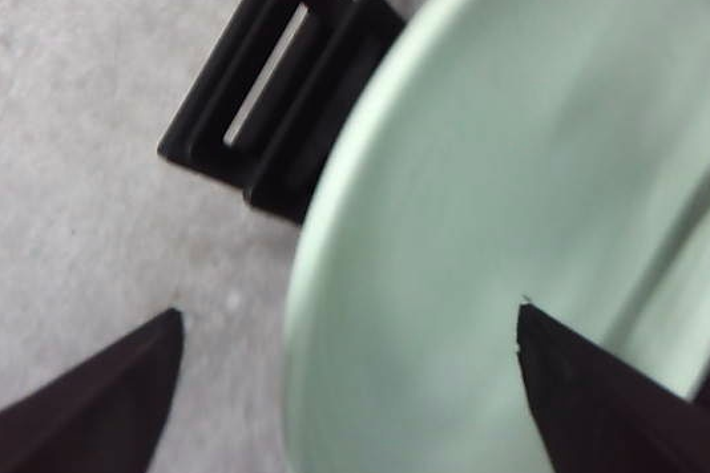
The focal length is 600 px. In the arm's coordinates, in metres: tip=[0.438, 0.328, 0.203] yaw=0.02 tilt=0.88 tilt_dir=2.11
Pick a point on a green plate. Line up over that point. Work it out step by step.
Green plate: at (552, 145)
Where the gripper would land: (353, 326)
Gap right in the picture ≈ 0.037 m
Gap up in the picture ≈ 0.048 m
Picture right, in the arm's axes = (cos(yaw), sin(yaw)) = (cos(0.02), sin(0.02)) = (1.000, 0.020)
Picture up, in the arm's axes = (-sin(yaw), cos(yaw)) = (-0.020, 1.000)
Move = gap right * picture right + gap up * picture up = 0.037 * (1.000, 0.020) + 0.048 * (-0.020, 1.000) = (0.036, 0.049) m
Target = tip + move = (0.438, 0.328) + (0.036, 0.049) = (0.474, 0.377) m
Length of the move = sqrt(0.036^2 + 0.049^2) = 0.061 m
Lined up before the move (within 0.02 m)? 0.061 >= 0.02, so no
